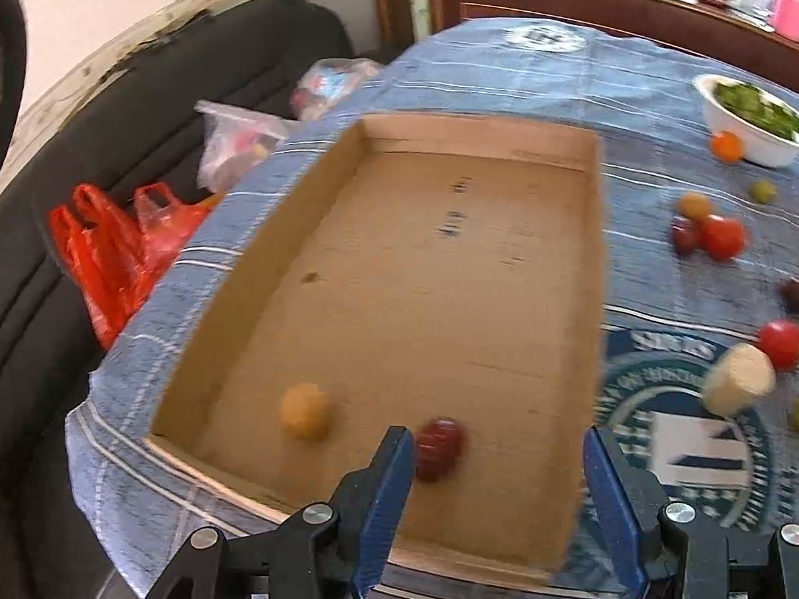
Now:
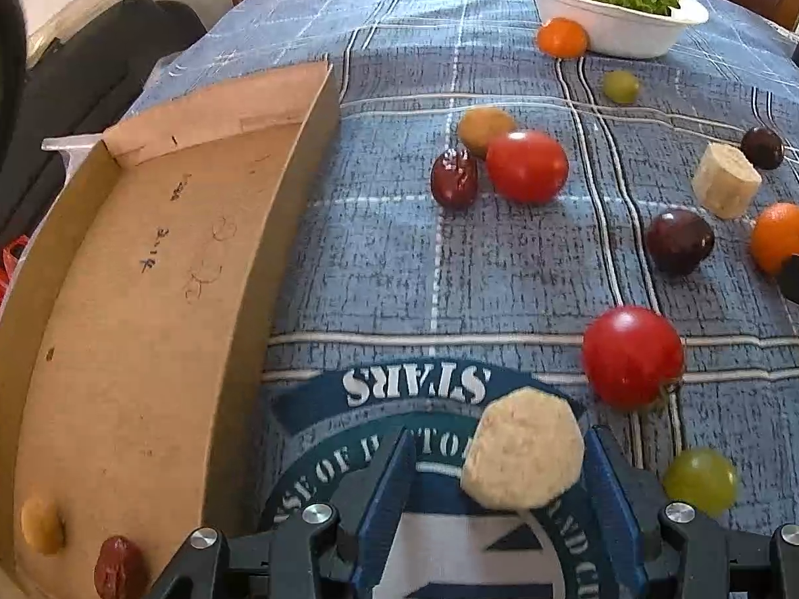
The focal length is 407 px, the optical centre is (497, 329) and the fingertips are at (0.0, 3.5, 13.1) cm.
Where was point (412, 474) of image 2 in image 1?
[674, 392]
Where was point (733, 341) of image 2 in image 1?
out of view
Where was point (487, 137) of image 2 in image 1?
[700, 215]
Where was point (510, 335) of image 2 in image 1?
[720, 329]
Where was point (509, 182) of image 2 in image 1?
[716, 246]
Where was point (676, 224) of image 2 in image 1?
out of view
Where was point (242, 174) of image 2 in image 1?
[523, 192]
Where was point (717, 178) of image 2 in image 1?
out of view
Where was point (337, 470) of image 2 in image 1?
[631, 383]
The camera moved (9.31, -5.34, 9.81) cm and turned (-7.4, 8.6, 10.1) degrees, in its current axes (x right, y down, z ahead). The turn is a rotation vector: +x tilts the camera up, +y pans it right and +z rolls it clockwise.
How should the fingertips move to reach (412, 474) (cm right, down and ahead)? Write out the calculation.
In image 1: (674, 392)
Lens distortion: too large to triangulate
Depth by eye ≈ 11.3 cm
Right of the camera ≈ -2.5 cm
Down from the camera ≈ 4.3 cm
Offset = (right, down, depth) − fingertips = (-2.5, 4.3, 11.3) − (0.0, 3.5, 13.1) = (-2.5, 0.8, -1.8) cm
If I closed now, would that point be between the fingertips? maybe
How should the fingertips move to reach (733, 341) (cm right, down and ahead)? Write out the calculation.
In image 1: out of view, so can't triangulate
Depth by eye ≈ 14.3 cm
Right of the camera ≈ 9.4 cm
Down from the camera ≈ 0.5 cm
Offset = (right, down, depth) − fingertips = (9.4, 0.5, 14.3) − (0.0, 3.5, 13.1) = (9.4, -3.0, 1.2) cm
If I closed now, would that point be between the fingertips? no
